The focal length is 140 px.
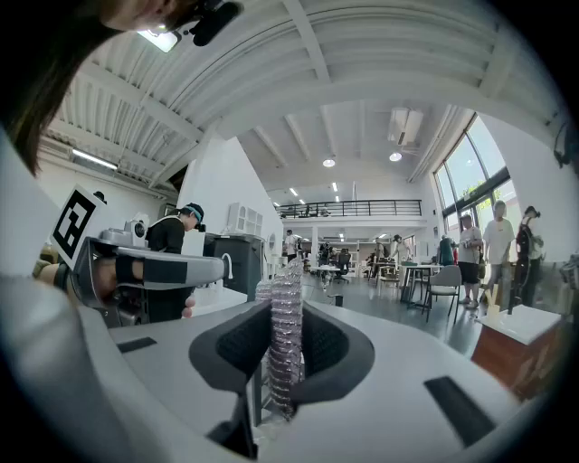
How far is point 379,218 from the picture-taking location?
532.6 cm

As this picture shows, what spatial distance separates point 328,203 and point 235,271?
19.788 feet

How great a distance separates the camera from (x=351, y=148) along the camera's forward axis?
16.969ft

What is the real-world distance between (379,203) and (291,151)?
15.790 feet

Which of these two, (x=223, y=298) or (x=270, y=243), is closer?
(x=223, y=298)

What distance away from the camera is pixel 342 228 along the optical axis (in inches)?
239.71

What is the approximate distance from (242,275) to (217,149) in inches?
63.51

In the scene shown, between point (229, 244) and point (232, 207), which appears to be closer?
point (229, 244)

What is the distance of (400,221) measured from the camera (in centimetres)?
493.6

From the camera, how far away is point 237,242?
4.989 ft

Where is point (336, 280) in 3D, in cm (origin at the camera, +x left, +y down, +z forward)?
(-172.8, 163.1, 449.0)

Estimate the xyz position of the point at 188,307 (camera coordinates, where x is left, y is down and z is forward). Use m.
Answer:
(0.115, 0.085, 0.129)

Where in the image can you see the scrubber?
(284, 335)

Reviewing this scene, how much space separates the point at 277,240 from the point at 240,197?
6.927 ft

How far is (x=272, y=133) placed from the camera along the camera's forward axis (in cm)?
500.1

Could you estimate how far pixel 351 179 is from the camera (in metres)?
5.88

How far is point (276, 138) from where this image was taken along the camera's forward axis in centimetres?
528.2
